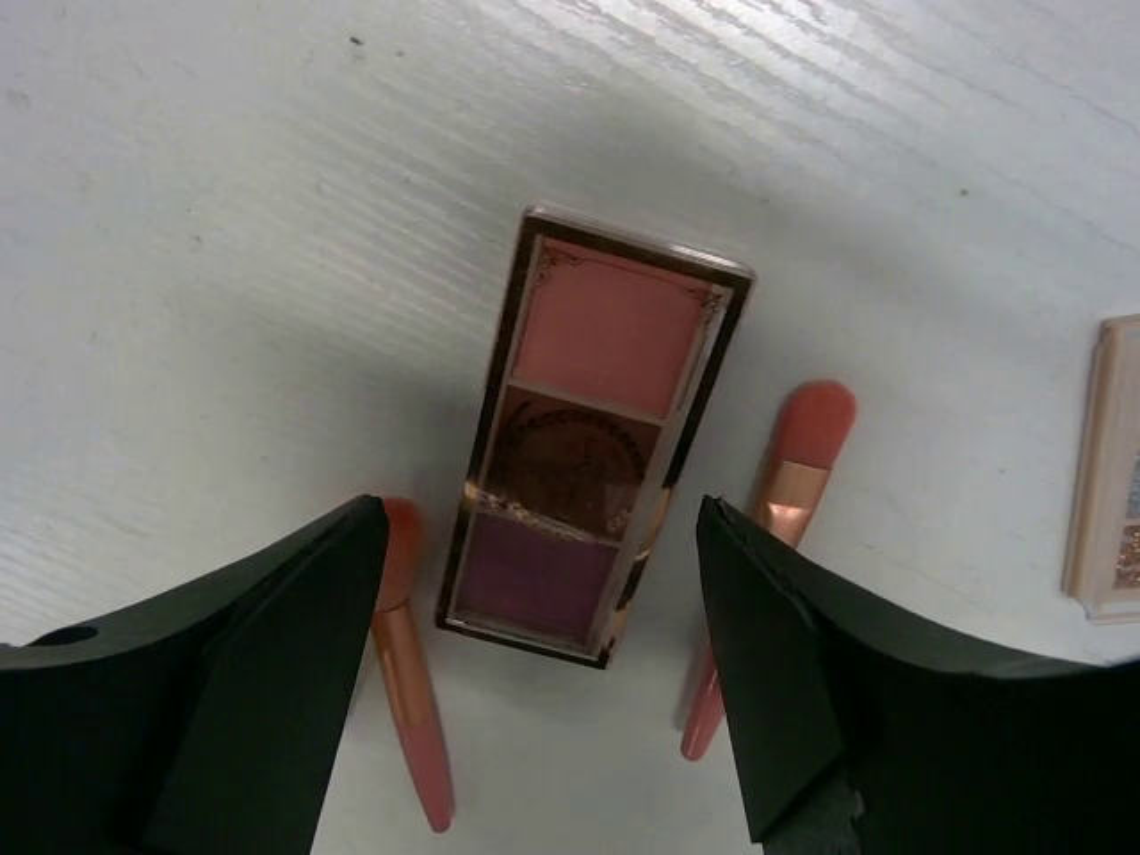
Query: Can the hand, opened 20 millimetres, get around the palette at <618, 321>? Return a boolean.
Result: false
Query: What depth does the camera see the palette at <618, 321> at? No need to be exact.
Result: 14 centimetres.
